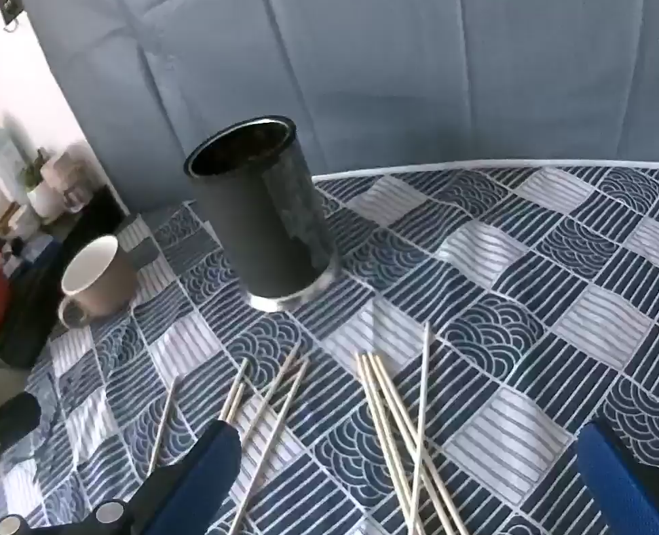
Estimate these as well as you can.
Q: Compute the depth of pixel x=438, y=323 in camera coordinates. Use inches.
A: 14.4 in
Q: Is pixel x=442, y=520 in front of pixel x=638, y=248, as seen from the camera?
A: yes
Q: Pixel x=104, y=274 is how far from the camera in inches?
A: 18.3 in
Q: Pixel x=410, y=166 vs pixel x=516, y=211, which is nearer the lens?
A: pixel x=516, y=211
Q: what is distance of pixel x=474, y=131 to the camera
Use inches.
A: 19.0 in
